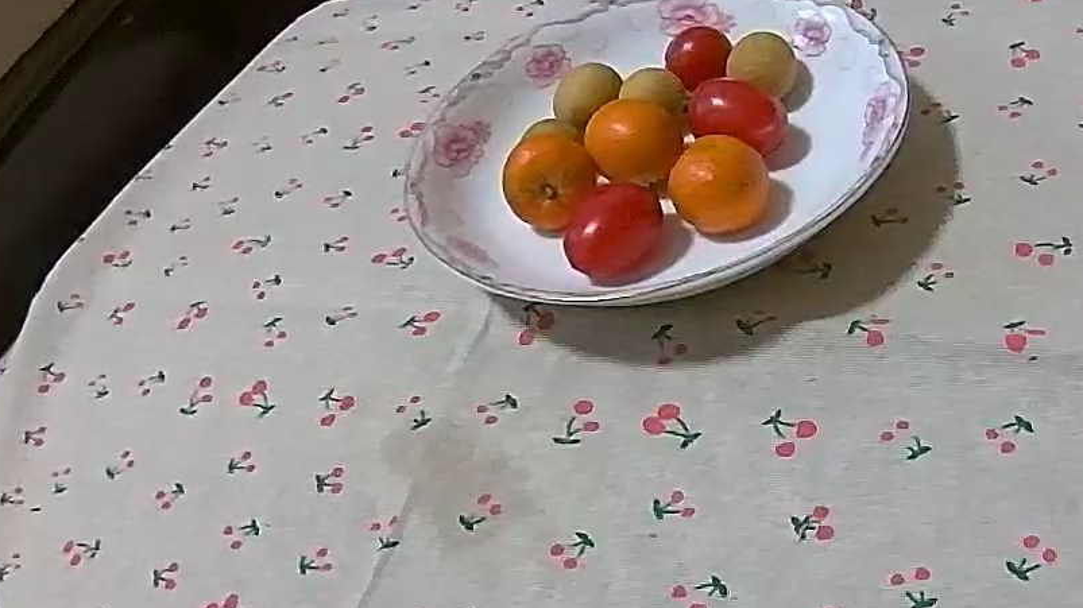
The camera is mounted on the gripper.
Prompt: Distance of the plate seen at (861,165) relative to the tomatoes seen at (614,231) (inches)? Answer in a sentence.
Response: The direct distance between the tomatoes seen at (614,231) and the plate seen at (861,165) works out to 3.4 inches.

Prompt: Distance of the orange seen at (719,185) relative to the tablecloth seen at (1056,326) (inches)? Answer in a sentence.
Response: The direct distance between the tablecloth seen at (1056,326) and the orange seen at (719,185) works out to 4.6 inches.

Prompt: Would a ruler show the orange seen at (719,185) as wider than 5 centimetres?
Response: no

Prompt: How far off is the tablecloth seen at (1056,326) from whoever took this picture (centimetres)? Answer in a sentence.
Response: The tablecloth seen at (1056,326) sits 29.3 centimetres from the camera.

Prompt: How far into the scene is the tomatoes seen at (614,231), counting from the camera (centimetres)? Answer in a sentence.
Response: Along the camera's viewing axis, the tomatoes seen at (614,231) is 32.6 centimetres out.

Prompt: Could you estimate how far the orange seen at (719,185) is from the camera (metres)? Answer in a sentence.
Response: The camera is separated from the orange seen at (719,185) by 0.324 metres.

